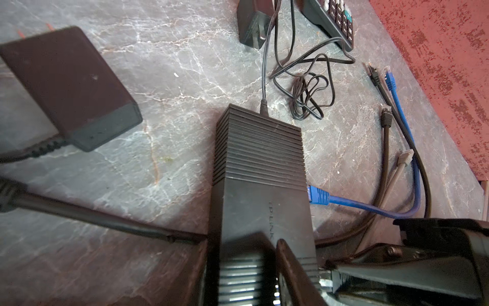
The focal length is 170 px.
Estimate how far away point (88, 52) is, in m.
0.090
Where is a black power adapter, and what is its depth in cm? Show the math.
Location: (55, 62)
Endpoints: (56, 31), (71, 144)
Span in the image = sqrt((71 - 56)**2 + (144 - 31)**2) = 114 px
Real span ~ 5.5 cm
Distance = focal length * real span / span in the image = 170 * 5.5 / 114 = 8.2 cm
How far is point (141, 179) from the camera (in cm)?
10.7
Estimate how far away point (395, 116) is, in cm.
30.4
